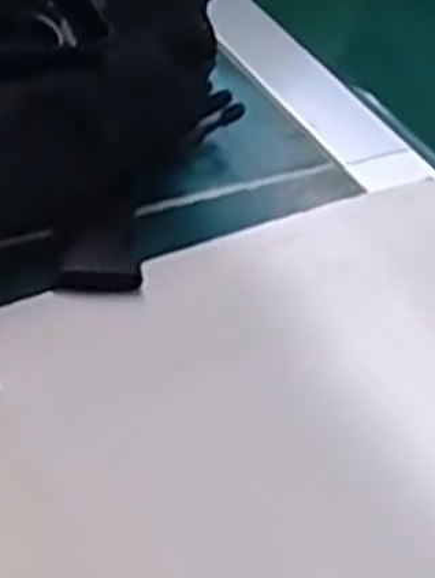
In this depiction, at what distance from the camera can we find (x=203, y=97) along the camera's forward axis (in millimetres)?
437

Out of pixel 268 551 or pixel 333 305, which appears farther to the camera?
pixel 333 305

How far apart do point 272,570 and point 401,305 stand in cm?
11.9

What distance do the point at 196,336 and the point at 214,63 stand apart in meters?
0.145

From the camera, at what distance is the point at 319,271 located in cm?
38.9

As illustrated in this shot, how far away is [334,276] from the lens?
0.389 m

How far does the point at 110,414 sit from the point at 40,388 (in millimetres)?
24

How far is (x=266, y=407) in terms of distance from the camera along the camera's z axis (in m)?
0.349

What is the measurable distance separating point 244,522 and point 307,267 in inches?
4.31

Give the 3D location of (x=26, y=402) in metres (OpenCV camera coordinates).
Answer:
(-0.059, 0.035, 0.321)

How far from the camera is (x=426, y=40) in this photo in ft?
2.204

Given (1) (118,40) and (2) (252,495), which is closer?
(2) (252,495)

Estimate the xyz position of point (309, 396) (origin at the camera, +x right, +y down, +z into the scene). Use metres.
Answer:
(0.031, 0.036, 0.355)

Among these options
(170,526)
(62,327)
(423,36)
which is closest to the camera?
(170,526)

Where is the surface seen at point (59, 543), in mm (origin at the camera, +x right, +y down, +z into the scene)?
(-44, 71, 291)

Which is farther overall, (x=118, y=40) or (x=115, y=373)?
(x=118, y=40)

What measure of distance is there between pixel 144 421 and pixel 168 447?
11 mm

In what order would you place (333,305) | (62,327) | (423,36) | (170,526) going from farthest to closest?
(423,36), (333,305), (62,327), (170,526)

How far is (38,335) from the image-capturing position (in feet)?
1.120

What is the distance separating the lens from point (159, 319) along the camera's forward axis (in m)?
0.358

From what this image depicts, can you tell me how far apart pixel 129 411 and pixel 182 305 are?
0.050 m

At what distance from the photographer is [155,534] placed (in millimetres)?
306

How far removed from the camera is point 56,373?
33.1 cm
